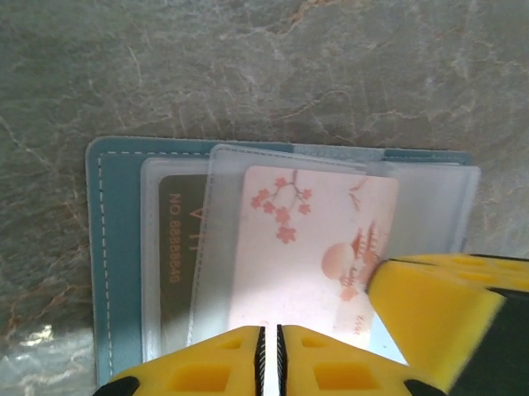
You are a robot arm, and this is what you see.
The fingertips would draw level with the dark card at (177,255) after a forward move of 14 millimeters.
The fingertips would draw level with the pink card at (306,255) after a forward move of 29 millimeters.
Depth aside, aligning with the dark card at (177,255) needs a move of 27 millimeters left and 18 millimeters up.
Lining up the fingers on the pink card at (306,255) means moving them 12 millimeters right and 9 millimeters up.
